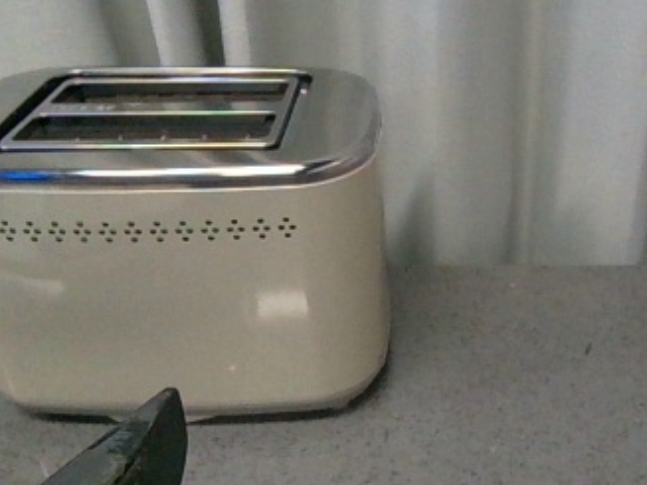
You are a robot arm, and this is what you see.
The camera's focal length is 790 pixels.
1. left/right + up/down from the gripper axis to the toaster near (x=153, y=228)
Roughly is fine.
Left by 15 centimetres, then down by 13 centimetres.
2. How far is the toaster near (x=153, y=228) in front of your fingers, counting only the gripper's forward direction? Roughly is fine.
Approx. 28 centimetres.
